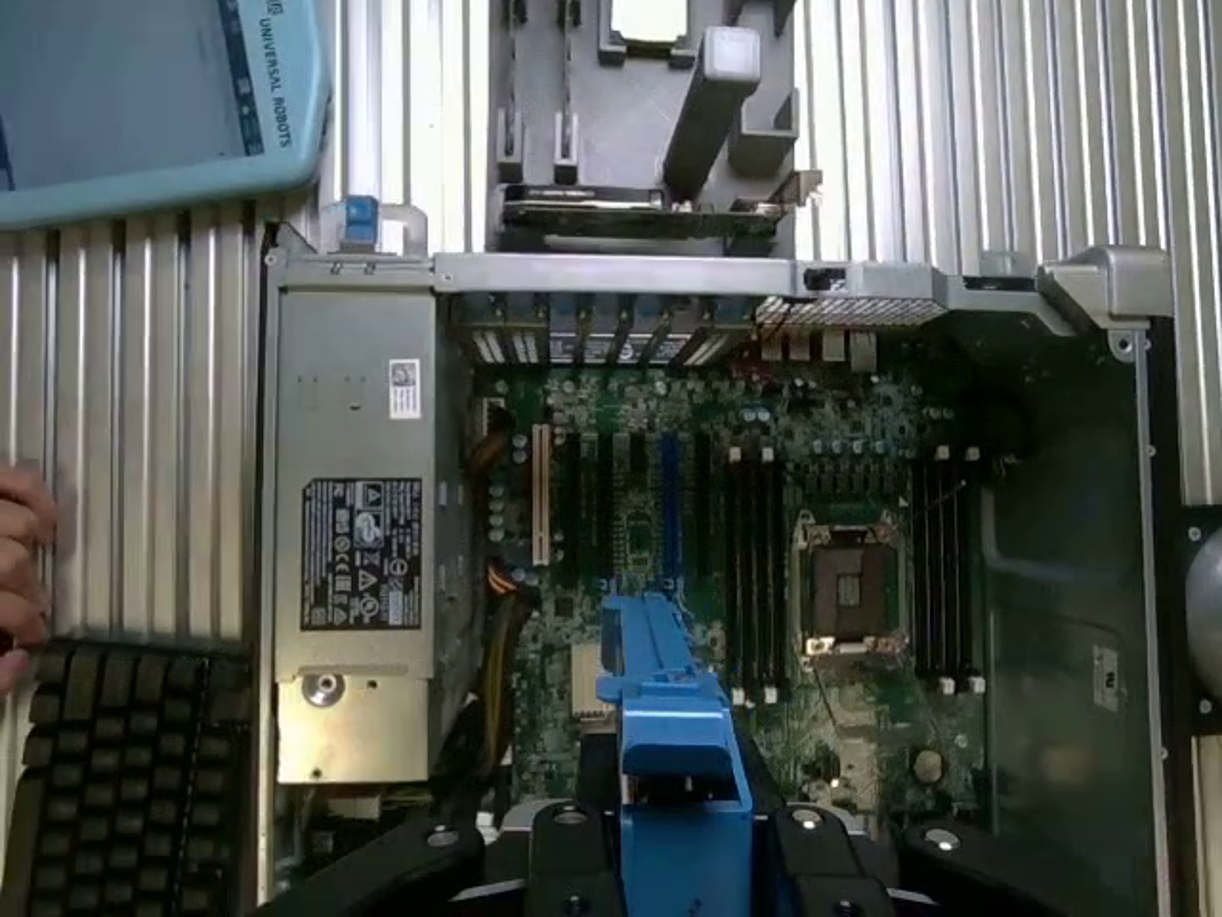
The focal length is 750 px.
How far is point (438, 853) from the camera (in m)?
0.090
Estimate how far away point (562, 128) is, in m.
0.487
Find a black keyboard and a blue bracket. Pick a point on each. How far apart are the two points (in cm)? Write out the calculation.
Black keyboard: at (128, 807), depth ≈ 43.2 cm
Blue bracket: at (684, 851), depth ≈ 10.1 cm
Offset across the image ≈ 32.4 cm
Depth offset = 43.2 − 10.1 = 33.1 cm
Straight-line distance = √(offset across the image² + depth offset²) = √(32.4² + 33.1²) = 46.3 cm
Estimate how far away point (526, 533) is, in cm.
46.7
